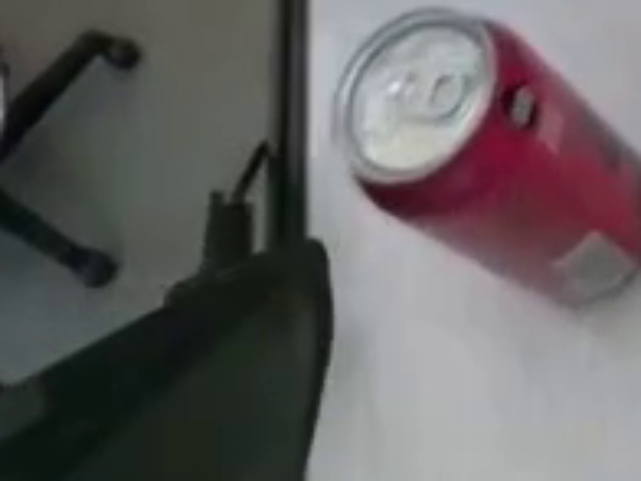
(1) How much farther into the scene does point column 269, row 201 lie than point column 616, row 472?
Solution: Looks like 126 mm.
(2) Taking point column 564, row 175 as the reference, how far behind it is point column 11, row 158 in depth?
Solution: About 1882 mm.
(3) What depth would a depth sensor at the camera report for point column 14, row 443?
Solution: It's 72 mm away.
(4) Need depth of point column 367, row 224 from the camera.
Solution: 468 mm from the camera.
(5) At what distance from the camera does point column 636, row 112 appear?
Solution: Maybe 402 mm.
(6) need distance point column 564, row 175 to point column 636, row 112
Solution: I'd say 105 mm.
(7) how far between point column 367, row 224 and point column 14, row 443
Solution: Around 399 mm.
